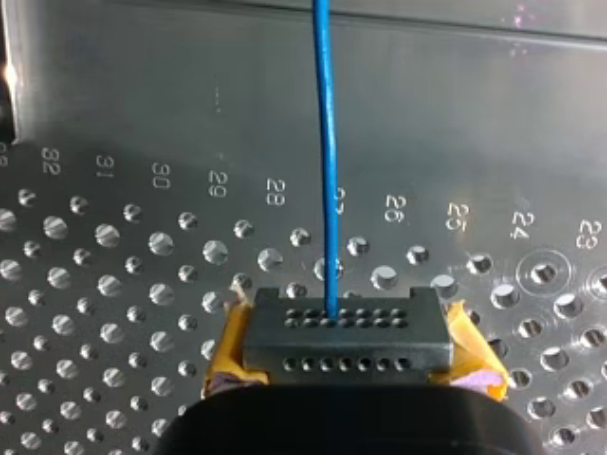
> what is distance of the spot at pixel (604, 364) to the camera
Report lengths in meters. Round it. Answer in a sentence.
The spot at pixel (604, 364) appears at a camera distance of 0.18 meters.
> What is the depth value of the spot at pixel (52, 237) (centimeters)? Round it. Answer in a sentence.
In this image, the depth of the spot at pixel (52, 237) is roughly 21 centimeters.
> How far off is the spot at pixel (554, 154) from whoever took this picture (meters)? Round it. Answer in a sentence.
The spot at pixel (554, 154) is at a depth of 0.17 meters.
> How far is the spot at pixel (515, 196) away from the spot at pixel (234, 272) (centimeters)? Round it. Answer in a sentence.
A string stretched from the spot at pixel (515, 196) to the spot at pixel (234, 272) would measure 10 centimeters.
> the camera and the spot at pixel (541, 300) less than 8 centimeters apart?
No.
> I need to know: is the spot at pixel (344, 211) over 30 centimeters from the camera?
No.
